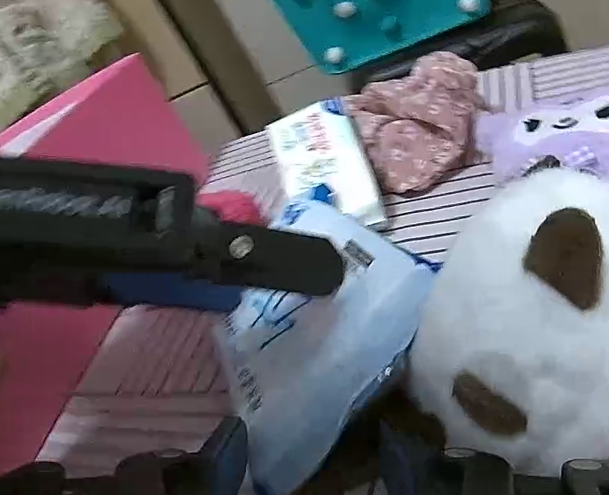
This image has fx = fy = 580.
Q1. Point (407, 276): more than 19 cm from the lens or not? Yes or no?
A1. no

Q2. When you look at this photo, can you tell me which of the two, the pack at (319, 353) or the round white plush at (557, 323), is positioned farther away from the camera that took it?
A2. the pack

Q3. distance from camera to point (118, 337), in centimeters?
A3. approx. 29.4 cm

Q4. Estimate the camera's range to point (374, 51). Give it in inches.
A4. approx. 32.9 in

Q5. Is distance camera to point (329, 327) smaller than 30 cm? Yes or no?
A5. yes

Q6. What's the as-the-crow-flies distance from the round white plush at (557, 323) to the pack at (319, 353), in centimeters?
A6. approx. 6.9 cm

